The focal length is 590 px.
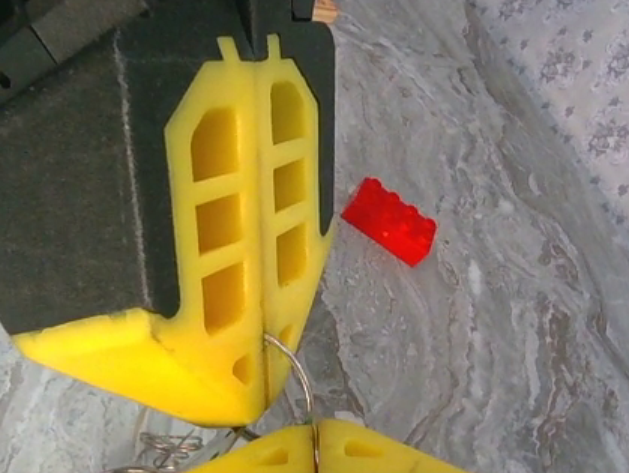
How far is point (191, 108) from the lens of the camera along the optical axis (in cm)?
7.7

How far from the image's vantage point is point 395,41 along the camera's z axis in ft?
1.980

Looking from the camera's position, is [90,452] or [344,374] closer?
[90,452]

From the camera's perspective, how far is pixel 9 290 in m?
0.092

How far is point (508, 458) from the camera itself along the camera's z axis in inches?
14.12

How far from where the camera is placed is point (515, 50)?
757mm

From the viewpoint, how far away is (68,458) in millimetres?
240

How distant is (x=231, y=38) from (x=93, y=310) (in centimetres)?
4.4

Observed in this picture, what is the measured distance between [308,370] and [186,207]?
10.12 inches

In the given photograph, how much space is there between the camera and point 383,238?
0.405 m

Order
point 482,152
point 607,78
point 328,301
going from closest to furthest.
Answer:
point 328,301 → point 482,152 → point 607,78

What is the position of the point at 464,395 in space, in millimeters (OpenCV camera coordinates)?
(95, 100, 371)

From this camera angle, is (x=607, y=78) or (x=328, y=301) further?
(x=607, y=78)

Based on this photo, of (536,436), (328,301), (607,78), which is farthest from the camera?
(607,78)

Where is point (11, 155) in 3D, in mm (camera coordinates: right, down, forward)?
(-42, -11, 81)

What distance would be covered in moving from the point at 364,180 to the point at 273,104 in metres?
0.348

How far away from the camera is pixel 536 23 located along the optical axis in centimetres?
73.2

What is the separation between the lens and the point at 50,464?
236 mm

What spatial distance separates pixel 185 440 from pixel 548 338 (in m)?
0.298

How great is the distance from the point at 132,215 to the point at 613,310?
532mm

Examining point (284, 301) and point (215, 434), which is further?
point (215, 434)

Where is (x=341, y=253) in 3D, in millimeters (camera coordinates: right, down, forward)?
(18, 11, 388)
